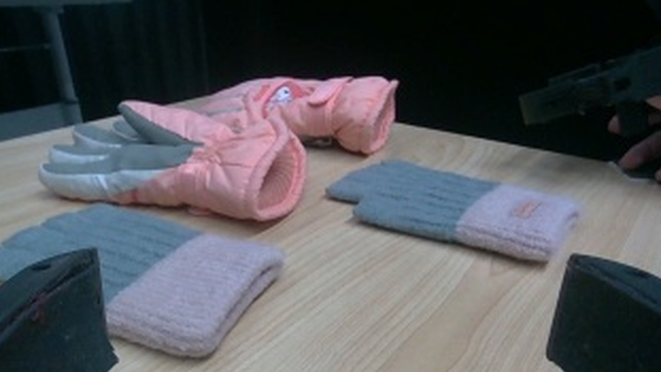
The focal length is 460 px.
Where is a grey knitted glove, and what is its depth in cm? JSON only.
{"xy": [449, 207], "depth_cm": 29.0}
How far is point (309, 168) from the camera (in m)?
0.38
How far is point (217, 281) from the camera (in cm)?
21.4
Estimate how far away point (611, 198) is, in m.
0.33
